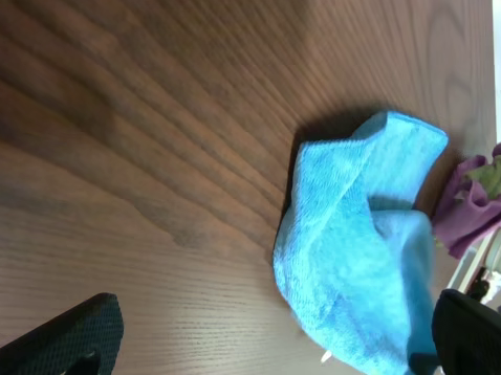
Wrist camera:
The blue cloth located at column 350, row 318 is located 21.4 centimetres from the end effector's fingertips.
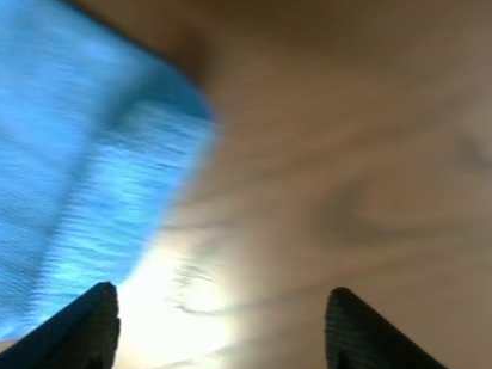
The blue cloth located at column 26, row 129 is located 13.6 centimetres from the end effector's fingertips.
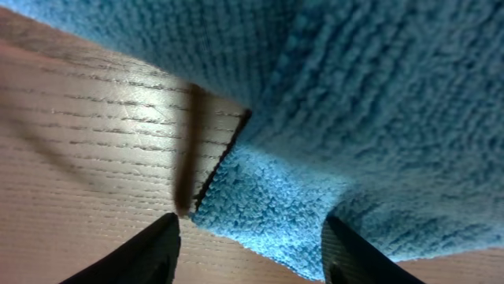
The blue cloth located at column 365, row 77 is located 6.7 centimetres from the end effector's fingertips.
